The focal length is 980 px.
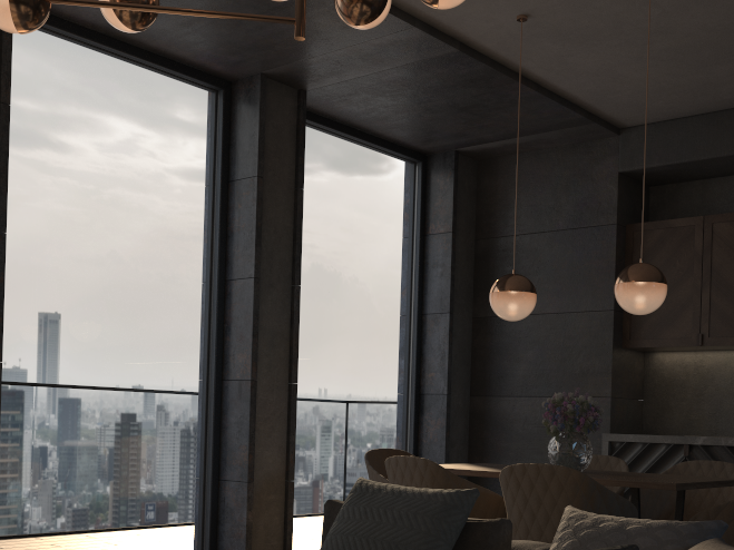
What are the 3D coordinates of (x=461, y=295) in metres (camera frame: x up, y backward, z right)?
(-0.16, -7.45, 0.71)

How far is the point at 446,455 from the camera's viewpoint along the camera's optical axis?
7121 millimetres

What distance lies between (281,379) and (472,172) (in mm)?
2551

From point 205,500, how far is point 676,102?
3.84m

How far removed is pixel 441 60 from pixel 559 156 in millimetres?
1824

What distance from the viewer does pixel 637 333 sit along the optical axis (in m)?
6.75

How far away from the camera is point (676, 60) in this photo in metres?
5.68

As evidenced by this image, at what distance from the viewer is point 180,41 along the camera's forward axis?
5633 millimetres

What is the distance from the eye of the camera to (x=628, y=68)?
5.83m

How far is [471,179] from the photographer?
7.64 meters

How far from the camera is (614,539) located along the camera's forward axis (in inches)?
106

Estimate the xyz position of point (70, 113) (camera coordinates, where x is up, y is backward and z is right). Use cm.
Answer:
(83, -541, -154)

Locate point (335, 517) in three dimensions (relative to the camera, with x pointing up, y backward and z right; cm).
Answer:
(-85, -339, -11)

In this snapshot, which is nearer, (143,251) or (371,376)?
(143,251)

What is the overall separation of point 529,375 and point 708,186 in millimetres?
1811

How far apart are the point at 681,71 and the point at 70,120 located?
134 inches

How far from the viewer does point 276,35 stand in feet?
18.0

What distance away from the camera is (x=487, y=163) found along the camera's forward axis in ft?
25.1

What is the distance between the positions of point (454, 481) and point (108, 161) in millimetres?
2718

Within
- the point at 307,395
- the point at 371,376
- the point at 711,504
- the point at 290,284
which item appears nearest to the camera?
the point at 711,504

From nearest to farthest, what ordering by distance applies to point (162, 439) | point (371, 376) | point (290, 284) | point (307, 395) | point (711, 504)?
1. point (711, 504)
2. point (162, 439)
3. point (290, 284)
4. point (307, 395)
5. point (371, 376)

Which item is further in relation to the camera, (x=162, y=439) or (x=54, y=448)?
(x=162, y=439)

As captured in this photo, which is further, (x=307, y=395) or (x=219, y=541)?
(x=307, y=395)
